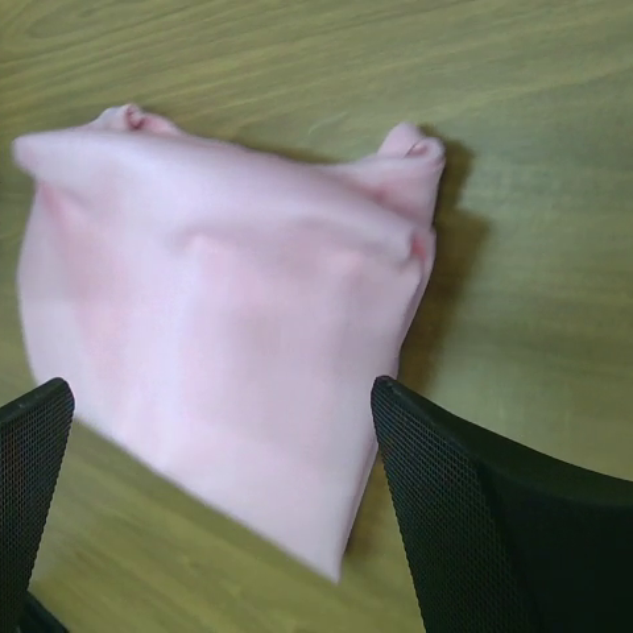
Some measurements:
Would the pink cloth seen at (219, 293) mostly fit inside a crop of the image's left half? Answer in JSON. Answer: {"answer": "yes"}
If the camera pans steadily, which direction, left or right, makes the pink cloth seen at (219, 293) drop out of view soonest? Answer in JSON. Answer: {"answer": "right"}
